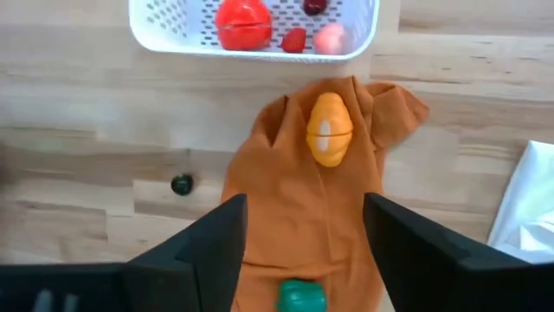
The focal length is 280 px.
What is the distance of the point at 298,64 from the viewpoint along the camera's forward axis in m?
0.294

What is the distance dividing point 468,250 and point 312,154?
22.5 centimetres

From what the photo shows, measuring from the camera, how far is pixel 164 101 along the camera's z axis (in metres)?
0.321

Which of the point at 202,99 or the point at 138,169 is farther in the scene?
the point at 138,169

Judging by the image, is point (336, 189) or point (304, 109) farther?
point (336, 189)

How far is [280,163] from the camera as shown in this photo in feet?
0.941

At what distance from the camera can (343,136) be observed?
266mm

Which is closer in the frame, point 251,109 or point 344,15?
point 344,15

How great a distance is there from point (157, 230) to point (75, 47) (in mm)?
237

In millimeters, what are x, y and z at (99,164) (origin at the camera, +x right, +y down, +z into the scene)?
(-227, 10, 346)

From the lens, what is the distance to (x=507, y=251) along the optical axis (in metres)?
0.284

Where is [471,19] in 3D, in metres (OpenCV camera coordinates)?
(0.180, -0.130, 0.266)

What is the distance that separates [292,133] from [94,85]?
245 millimetres

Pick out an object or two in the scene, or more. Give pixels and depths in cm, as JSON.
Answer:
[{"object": "orange oval toy fruit", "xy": [329, 128], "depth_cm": 26.2}, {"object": "small white perforated plastic tub", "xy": [195, 26], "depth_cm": 29.8}]

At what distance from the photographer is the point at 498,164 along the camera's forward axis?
283 millimetres

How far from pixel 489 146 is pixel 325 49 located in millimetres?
193

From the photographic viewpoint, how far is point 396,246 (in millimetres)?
81

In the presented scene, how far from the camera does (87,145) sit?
0.344 meters
